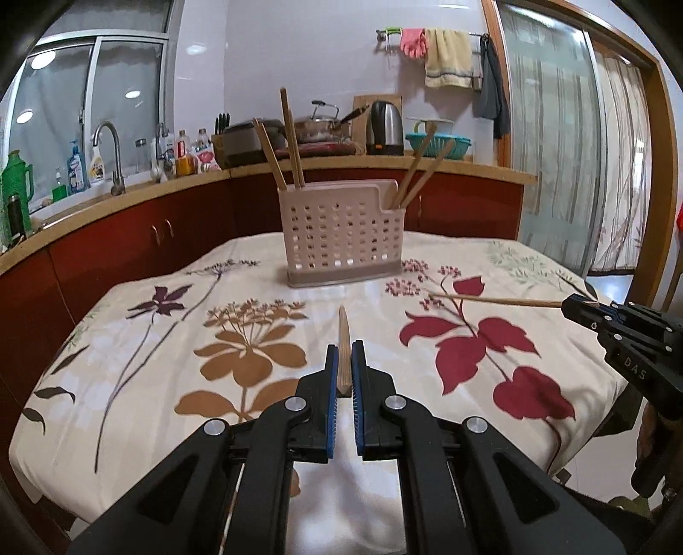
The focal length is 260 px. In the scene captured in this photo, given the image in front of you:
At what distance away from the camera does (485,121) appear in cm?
81.8

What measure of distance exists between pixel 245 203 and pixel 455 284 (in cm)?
92.4

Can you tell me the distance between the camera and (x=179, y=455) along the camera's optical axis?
0.149 feet

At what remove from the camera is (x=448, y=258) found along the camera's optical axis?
1.590 ft

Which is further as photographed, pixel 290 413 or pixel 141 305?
pixel 141 305

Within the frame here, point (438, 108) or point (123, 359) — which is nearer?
point (123, 359)

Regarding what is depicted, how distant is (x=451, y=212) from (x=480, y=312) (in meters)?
0.542

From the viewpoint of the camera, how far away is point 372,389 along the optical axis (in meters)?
0.083

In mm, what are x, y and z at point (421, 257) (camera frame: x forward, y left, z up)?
(490, -151, 58)

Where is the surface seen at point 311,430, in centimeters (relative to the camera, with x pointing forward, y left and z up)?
(6.8, 0.9, -4.1)

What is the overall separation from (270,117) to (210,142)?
43.5 centimetres

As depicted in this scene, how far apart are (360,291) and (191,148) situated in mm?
1300

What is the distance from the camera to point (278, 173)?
31.4 centimetres

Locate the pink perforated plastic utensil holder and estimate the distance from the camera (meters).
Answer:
[341,235], 0.369 meters

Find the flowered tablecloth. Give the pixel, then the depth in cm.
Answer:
(141, 354), 25.1 cm

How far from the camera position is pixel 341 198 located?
13.49 inches

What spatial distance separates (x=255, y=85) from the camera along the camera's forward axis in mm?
1253

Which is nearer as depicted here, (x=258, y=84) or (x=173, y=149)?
(x=173, y=149)

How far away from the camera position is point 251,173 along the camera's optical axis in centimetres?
93.4
